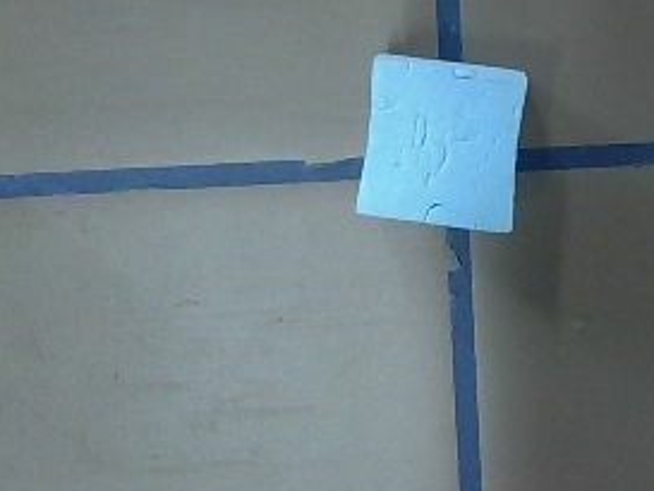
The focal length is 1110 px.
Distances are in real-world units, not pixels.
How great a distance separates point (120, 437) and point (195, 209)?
10.6 cm

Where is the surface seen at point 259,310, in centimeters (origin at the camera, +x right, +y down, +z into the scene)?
(-2.8, 2.7, 48.9)

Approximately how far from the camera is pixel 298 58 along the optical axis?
0.466 metres

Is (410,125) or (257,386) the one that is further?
(257,386)

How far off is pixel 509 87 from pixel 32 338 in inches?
9.42

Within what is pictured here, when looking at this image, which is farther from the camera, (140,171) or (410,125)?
(140,171)

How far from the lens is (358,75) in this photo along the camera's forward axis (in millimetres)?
464

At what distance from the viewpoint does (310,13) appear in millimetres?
461

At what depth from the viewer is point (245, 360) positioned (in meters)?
0.495

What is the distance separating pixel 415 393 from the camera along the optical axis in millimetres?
489

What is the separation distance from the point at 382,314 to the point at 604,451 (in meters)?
0.114

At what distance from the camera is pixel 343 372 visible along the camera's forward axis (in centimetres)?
49.1

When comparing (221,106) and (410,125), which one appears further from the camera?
(221,106)

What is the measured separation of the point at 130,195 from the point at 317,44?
0.103 m

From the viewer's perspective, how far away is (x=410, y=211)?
0.411 meters

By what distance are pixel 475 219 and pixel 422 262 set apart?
0.234ft

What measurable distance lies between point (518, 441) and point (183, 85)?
0.211 metres

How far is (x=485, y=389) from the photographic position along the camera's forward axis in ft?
1.591

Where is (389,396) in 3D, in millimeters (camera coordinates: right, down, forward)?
(27, 65, 491)

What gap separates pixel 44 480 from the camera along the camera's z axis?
51.6 cm

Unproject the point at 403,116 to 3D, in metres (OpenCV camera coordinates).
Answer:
(0.028, -0.047, 0.404)
